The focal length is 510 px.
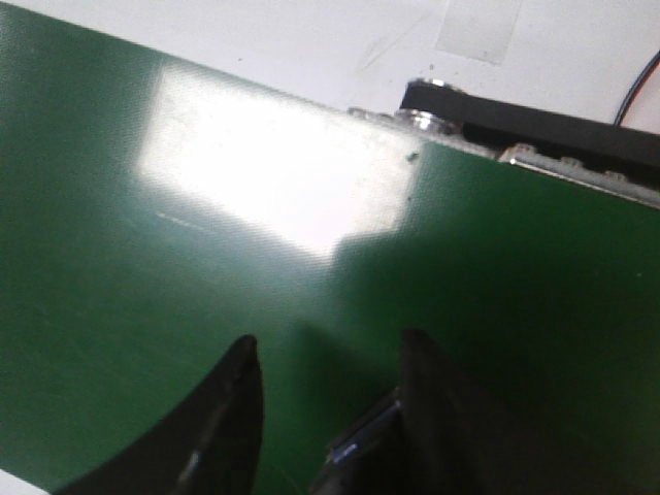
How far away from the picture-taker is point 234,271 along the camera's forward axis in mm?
163

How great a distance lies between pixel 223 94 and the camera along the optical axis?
16.6 centimetres

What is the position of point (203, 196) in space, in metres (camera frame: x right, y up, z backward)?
(-0.040, 0.013, -0.165)

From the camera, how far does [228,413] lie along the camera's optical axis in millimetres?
85

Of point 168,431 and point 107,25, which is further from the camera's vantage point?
point 107,25

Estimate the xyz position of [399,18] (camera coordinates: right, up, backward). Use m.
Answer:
(0.034, 0.101, -0.236)

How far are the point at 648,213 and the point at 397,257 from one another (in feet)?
0.239

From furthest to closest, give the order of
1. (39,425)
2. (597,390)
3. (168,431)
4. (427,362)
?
(39,425)
(597,390)
(427,362)
(168,431)

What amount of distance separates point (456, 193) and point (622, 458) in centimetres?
8.9

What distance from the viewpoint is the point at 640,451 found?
14.5 centimetres

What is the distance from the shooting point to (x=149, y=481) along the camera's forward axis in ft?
0.213

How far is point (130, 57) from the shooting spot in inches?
6.74

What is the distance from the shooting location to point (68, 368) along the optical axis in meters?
0.167

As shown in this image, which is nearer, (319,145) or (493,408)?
(493,408)

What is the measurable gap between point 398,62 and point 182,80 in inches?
4.26

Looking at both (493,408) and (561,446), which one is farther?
(561,446)

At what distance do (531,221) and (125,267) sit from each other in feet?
0.422

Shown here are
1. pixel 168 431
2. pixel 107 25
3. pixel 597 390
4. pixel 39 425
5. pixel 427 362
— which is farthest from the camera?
pixel 107 25

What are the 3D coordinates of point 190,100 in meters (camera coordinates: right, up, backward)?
(-0.045, 0.044, -0.168)

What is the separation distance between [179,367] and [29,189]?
79 millimetres

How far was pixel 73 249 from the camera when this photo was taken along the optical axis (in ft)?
0.557

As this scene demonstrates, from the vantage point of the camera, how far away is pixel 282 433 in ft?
0.517

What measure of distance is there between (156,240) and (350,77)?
0.402ft
